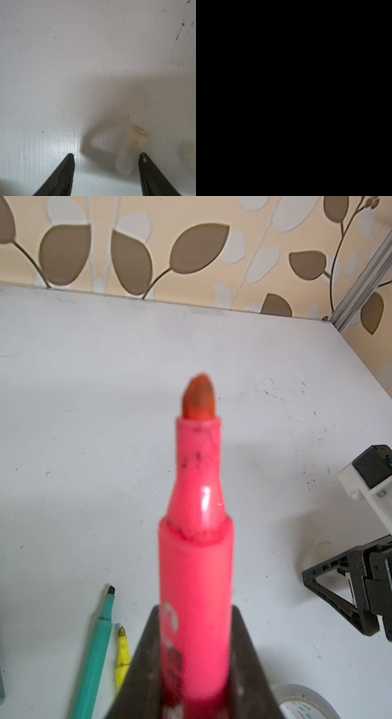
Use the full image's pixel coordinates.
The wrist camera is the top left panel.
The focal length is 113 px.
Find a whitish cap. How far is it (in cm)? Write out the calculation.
Pixel: (127, 154)
Endpoints: (120, 173), (141, 128)
Size in pixels = sqrt((141 - 120)**2 + (173 - 128)**2) = 50 px
True size ~ 4.4 cm
Depth = focal length * true size / size in pixels = 113 * 4.4 / 50 = 9.9 cm
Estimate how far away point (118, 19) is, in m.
0.094
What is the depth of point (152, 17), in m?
0.091
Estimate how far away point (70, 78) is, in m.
0.101
